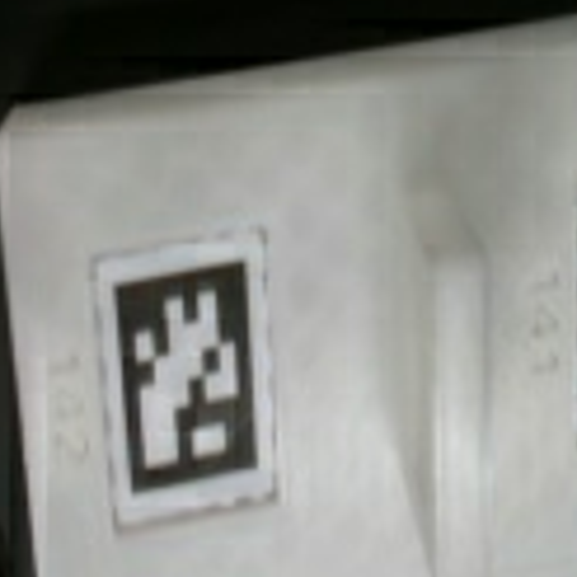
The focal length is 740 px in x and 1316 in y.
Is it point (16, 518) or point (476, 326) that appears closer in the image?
point (476, 326)

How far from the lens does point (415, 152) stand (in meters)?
0.110

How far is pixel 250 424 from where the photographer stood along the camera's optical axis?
0.380ft

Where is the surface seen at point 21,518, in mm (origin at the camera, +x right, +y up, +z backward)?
(-46, -22, -130)

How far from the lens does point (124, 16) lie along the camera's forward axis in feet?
0.376

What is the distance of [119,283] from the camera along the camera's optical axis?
0.110 metres

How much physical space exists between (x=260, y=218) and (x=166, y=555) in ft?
0.113

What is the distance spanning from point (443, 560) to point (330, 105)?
0.128ft

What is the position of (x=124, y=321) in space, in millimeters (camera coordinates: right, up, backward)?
(-25, -3, -111)

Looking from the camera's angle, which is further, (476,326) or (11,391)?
(11,391)

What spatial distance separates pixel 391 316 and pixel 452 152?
17 mm

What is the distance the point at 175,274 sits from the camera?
110 mm

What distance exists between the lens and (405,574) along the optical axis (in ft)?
0.404

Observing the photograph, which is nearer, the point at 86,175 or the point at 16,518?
the point at 86,175

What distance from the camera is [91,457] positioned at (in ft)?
0.375

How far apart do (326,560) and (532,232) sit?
0.143 feet

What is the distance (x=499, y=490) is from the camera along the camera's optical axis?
0.122m

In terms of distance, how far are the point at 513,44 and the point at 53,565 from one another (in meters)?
0.084

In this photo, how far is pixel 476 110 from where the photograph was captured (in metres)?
0.110

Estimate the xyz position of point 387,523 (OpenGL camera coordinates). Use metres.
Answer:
(0.016, -0.021, -0.121)
